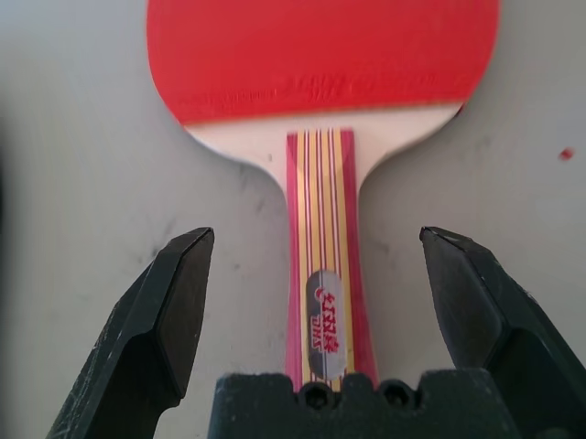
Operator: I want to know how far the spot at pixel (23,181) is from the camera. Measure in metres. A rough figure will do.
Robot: About 0.16 metres
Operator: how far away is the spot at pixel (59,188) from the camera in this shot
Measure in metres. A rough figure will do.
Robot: About 0.15 metres
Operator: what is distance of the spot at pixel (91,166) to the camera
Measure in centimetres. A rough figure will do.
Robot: About 15 centimetres
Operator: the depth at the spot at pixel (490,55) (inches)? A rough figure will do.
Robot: About 5 inches
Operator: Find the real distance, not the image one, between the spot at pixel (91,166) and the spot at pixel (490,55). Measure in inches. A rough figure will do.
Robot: About 6 inches
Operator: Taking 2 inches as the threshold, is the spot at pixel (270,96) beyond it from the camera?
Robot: Yep
